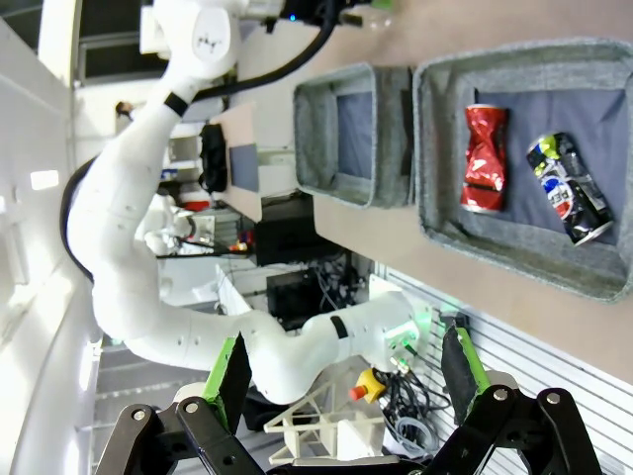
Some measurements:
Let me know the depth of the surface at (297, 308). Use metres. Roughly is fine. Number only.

2.9

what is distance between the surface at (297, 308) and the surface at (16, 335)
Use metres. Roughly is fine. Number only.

2.3

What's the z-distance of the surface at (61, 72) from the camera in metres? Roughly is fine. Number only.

3.9

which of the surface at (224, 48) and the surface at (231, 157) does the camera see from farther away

surface at (231, 157)

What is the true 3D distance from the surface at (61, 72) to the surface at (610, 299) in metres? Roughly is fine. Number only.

5.9

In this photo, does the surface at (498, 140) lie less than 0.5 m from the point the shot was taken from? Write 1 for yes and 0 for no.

1

